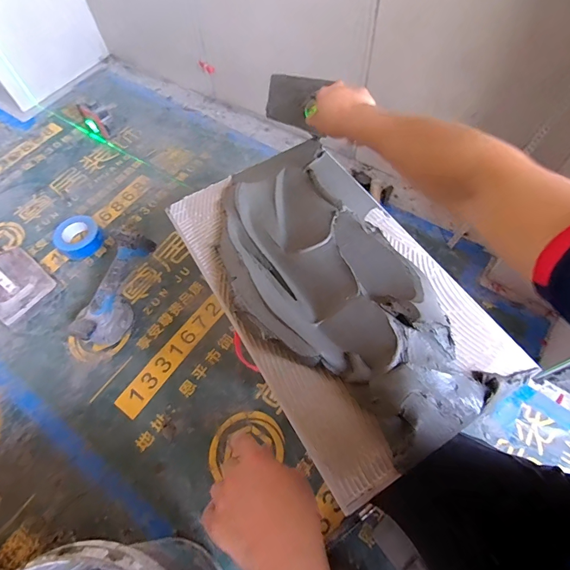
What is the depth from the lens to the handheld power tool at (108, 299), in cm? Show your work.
Edge pixels: (145, 236), (91, 345)
True size across the line of sight ≈ 30.9 cm
Size in the image = √((145 − 91)² + (345 − 236)²) = 122 px
Focal length ≈ 370 px
Distance = focal length × true size ÷ size in the image = 370 × 30.9 ÷ 122 = 93.7 cm
